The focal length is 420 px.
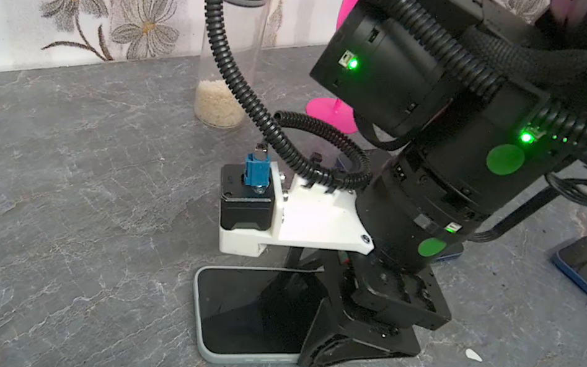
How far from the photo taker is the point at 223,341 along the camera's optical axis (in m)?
0.302

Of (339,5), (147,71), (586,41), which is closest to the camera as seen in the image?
(586,41)

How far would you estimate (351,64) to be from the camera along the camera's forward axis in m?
0.218

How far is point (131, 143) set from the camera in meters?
0.425

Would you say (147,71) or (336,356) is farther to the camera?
(147,71)

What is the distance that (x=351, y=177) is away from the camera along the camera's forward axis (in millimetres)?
265

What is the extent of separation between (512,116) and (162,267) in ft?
0.834

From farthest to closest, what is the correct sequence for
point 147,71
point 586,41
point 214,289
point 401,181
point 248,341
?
point 147,71, point 214,289, point 248,341, point 401,181, point 586,41

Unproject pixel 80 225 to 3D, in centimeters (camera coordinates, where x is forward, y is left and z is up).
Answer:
(33.3, 18.6, -3.5)

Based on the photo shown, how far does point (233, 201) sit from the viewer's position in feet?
0.776

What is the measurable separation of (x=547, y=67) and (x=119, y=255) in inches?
11.61

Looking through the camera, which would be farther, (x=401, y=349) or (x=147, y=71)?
(x=147, y=71)

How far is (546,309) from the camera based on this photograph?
1.436 feet

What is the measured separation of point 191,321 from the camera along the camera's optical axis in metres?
0.308

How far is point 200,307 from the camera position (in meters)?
0.317

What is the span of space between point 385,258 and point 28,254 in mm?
269

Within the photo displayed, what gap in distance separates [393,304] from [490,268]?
0.239 metres

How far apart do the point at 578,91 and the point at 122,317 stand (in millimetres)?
290

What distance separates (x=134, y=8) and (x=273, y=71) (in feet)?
0.705

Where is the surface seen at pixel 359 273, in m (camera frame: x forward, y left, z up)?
(0.250, -0.035, -0.048)

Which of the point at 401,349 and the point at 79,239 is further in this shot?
the point at 79,239

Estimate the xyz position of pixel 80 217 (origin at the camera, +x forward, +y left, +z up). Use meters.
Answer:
(0.338, 0.189, -0.028)

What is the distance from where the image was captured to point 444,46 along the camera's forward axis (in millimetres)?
201
